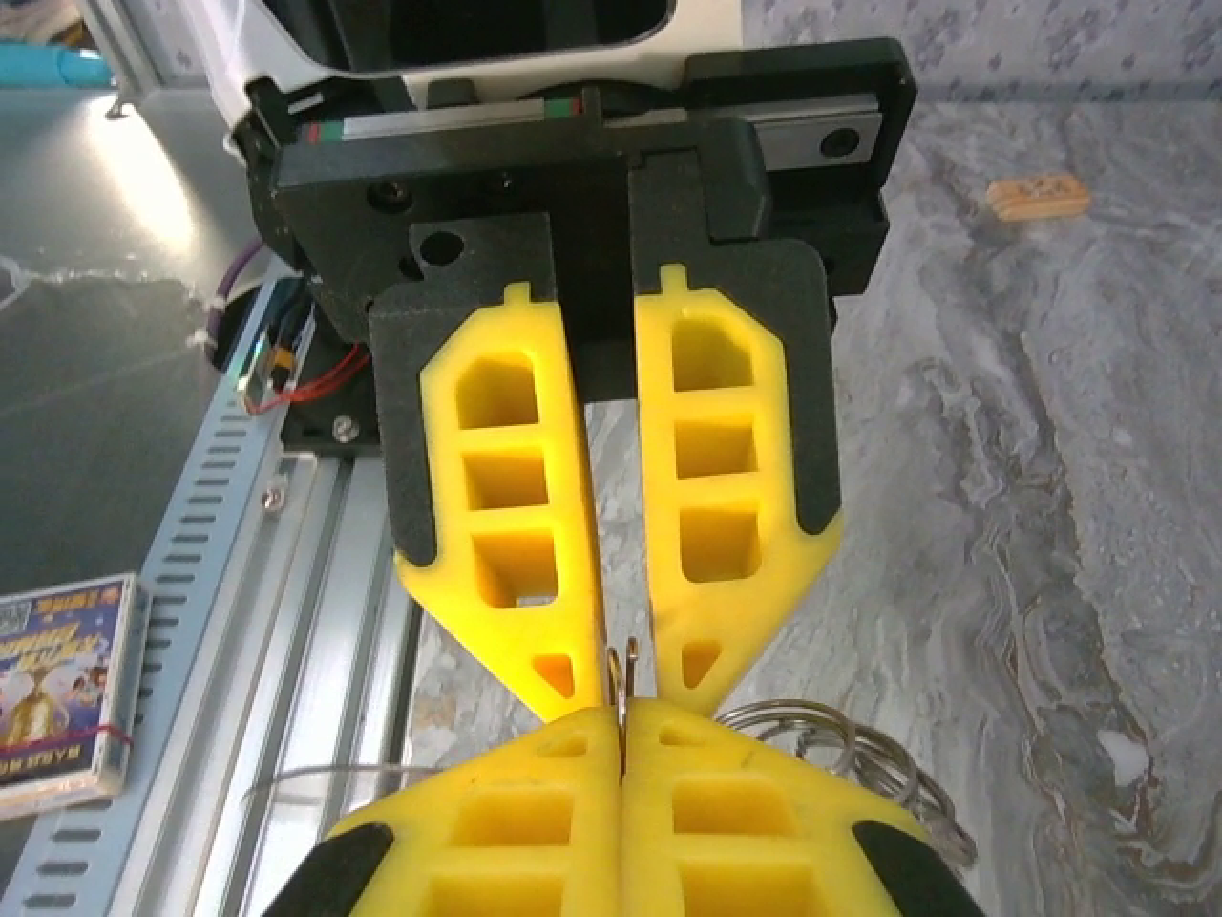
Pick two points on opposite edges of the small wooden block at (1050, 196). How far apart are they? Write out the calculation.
Actual size: about 6.6 cm
Endpoints: (990, 202), (1087, 193)
Size in pixels = sqrt((1087 - 990)^2 + (202 - 193)^2) = 97 px
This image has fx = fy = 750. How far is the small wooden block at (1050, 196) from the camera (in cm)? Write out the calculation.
Distance from the camera = focal length * actual size / size in pixels = 750 * 6.6 / 97 = 51.0 cm
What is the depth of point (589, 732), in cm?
8.2
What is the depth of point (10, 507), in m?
0.37
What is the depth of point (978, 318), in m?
0.46
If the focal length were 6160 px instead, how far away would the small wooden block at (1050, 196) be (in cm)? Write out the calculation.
Distance from the camera = focal length * actual size / size in pixels = 6160 * 6.6 / 97 = 419.1 cm
